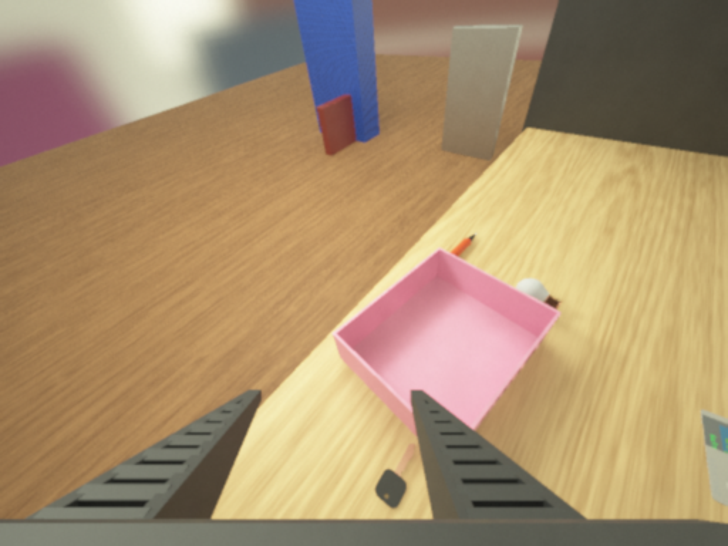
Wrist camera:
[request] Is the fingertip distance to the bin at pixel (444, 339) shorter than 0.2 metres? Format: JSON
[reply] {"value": false}
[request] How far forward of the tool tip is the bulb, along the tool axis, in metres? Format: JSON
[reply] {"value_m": 0.276}
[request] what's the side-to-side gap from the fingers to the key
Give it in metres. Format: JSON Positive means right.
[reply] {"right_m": 0.040}
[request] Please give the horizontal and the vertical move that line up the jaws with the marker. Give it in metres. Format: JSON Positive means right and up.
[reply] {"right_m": 0.173, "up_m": 0.013}
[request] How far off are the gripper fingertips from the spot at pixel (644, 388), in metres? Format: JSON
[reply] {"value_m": 0.390}
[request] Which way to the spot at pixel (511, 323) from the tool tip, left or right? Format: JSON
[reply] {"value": "right"}
